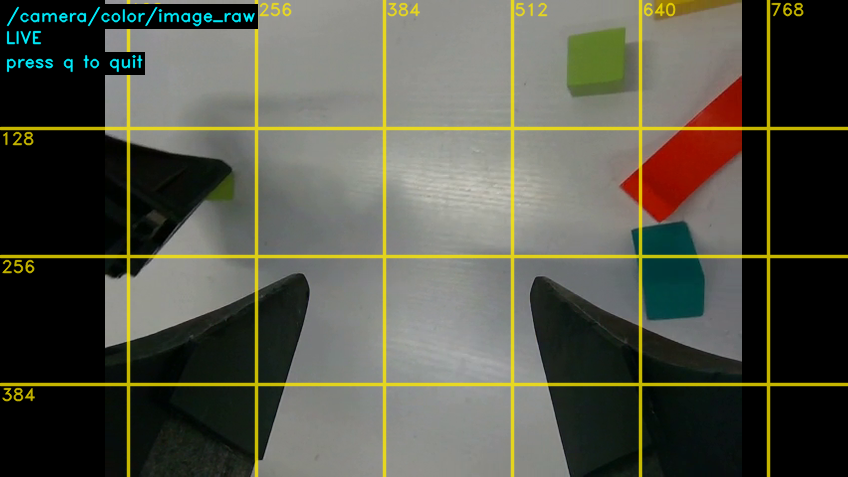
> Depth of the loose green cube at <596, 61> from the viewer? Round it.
0.19 meters.
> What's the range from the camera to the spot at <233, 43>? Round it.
0.31 meters.
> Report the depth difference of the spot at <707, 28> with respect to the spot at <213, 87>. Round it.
-0.14 meters.
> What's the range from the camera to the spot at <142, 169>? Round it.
0.25 meters.
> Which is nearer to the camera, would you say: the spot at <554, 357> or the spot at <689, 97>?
The spot at <554, 357>.
